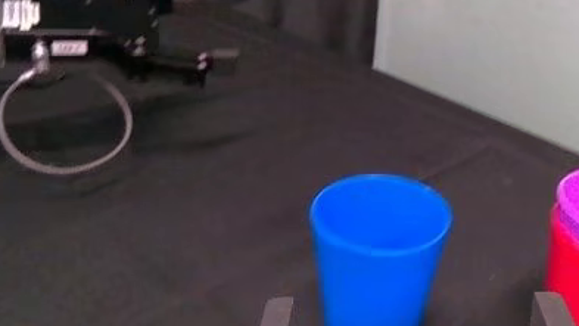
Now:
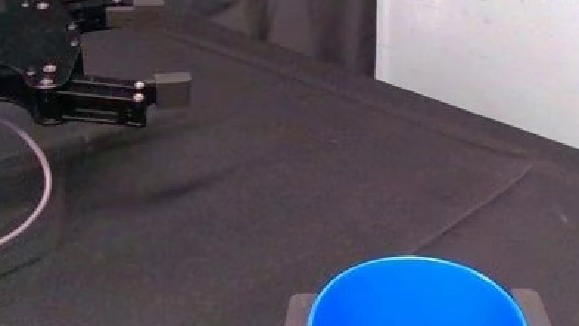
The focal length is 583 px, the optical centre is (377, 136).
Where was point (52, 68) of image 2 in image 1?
[142, 41]
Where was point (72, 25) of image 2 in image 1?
[152, 10]
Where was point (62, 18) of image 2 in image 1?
[144, 3]
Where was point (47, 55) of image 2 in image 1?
[138, 31]
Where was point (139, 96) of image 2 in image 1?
[201, 66]
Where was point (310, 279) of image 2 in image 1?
hidden
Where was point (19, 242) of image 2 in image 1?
[100, 170]
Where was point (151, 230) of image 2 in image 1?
[197, 168]
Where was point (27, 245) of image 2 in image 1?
[106, 172]
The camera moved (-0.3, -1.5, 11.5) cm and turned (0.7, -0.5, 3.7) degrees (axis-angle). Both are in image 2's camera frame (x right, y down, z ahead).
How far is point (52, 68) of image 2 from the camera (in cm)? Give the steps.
Match in image 1: (142, 41)
Lens distortion: small
With the camera's turn undone = (142, 41) rotated by (-0.7, 0.5, -3.7) degrees = (143, 64)
Shift in x = 143 − 52 = 91 px
Pixels from centre = 143 − 377 = -234 px
Depth = (focal length × move right − pixels from centre × move ahead) / shift = (583 × (-0.3) − (-234) × 11.5) / 91 = (-174.9 − (-2691)) / 91 = 2516.1 / 91 = 27.6 cm
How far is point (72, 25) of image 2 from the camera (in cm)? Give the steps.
Match in image 1: (152, 10)
Lens distortion: small
With the camera's turn undone = (152, 10) rotated by (-0.7, 0.5, -3.7) degrees = (151, 32)
Shift in x = 151 − 72 = 79 px
Pixels from centre = 151 − 377 = -226 px
Depth = (focal length × move right − pixels from centre × move ahead) / shift = (583 × (-0.3) − (-226) × 11.5) / 79 = (-174.9 − (-2599)) / 79 = 2424.1 / 79 = 30.7 cm
